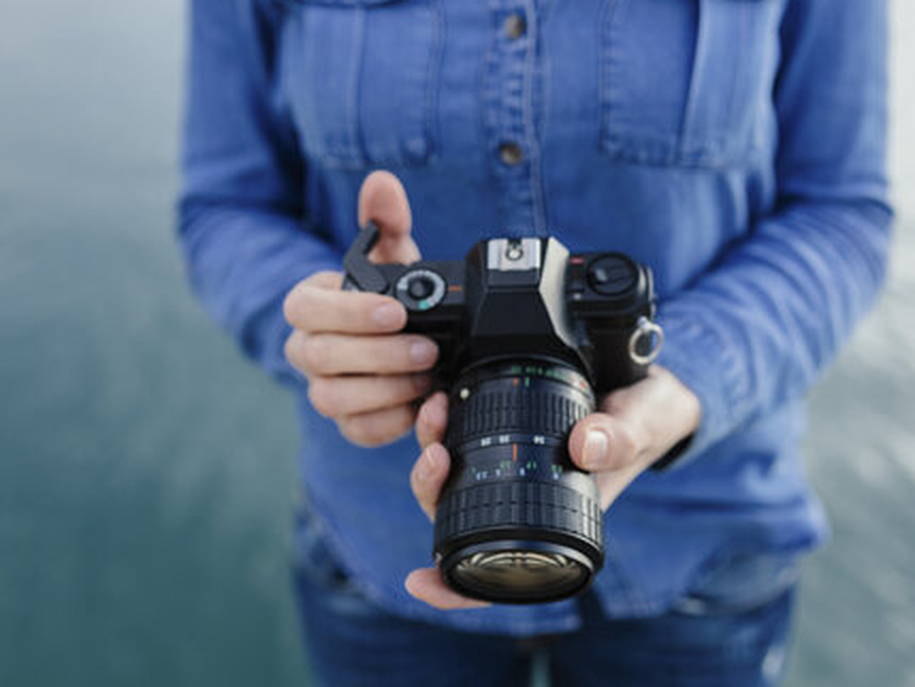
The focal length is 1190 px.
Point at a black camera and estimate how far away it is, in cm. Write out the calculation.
Pixel: (519, 400)
Edge pixels: (515, 242), (523, 600)
Apparent size = sqrt((523 - 515)**2 + (600 - 242)**2) = 358 px
Actual size ~ 15.4 cm
Distance from the camera = focal length * actual size / apparent size = 1190 * 15.4 / 358 = 51.2 cm
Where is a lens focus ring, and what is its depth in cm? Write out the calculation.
Pixel: (519, 508)
Edge pixels: (440, 508), (600, 510)
Apparent size = sqrt((600 - 440)**2 + (510 - 508)**2) = 160 px
Actual size ~ 6.3 cm
Distance from the camera = focal length * actual size / apparent size = 1190 * 6.3 / 160 = 46.9 cm
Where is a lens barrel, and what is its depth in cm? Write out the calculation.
Pixel: (517, 485)
Edge pixels: (517, 359), (519, 602)
Apparent size = sqrt((519 - 517)**2 + (602 - 359)**2) = 243 px
Actual size ~ 9.8 cm
Distance from the camera = focal length * actual size / apparent size = 1190 * 9.8 / 243 = 48.0 cm
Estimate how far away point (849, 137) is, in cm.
62.4
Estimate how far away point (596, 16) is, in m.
0.574
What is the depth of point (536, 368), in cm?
51.0
